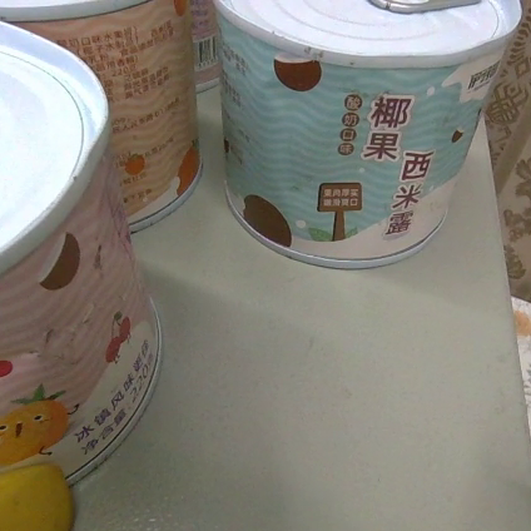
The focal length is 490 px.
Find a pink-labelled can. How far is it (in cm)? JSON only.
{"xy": [31, 337], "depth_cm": 6.9}
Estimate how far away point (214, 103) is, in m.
0.190
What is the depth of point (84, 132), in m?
0.072
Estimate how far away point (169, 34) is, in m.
0.117
